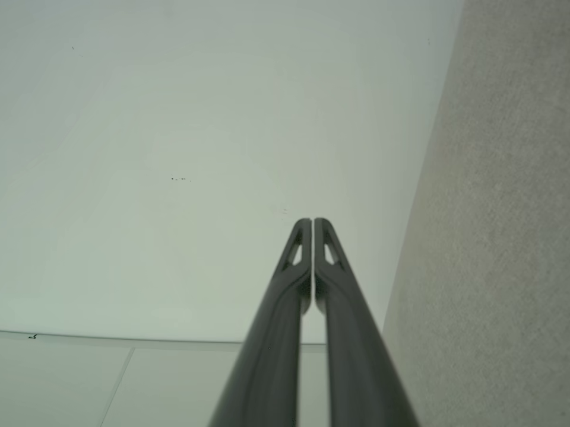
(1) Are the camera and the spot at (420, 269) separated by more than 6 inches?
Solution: Yes
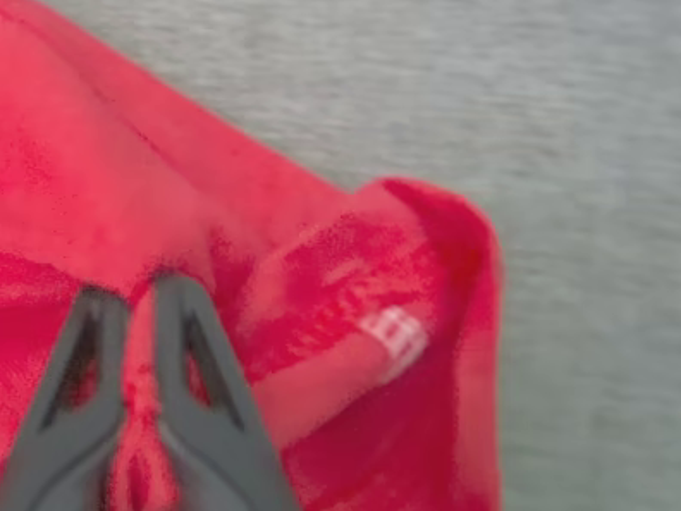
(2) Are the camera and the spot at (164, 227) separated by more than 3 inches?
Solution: Yes
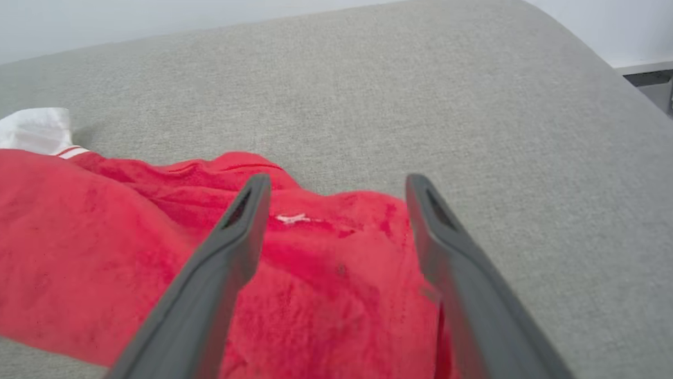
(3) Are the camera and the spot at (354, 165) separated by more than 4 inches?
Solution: Yes
